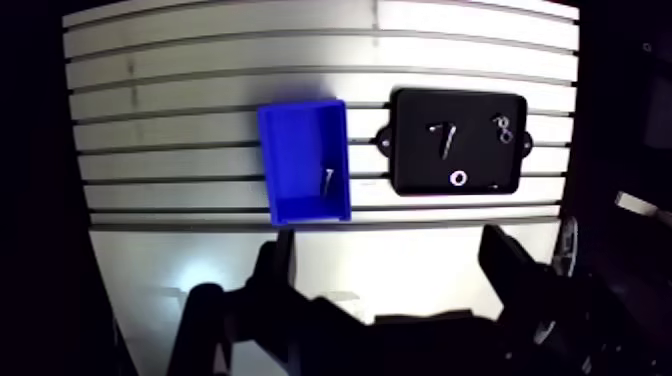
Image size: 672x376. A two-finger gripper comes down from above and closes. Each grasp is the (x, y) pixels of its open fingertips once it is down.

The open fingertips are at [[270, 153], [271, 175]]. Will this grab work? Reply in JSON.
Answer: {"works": false, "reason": "too_narrow"}

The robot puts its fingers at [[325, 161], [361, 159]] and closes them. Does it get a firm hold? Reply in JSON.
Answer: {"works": true}

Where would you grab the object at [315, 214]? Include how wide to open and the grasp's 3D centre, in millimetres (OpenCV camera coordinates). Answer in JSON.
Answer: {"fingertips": [[260, 165], [282, 164]], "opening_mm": 29, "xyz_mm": [-64, -35, 490]}

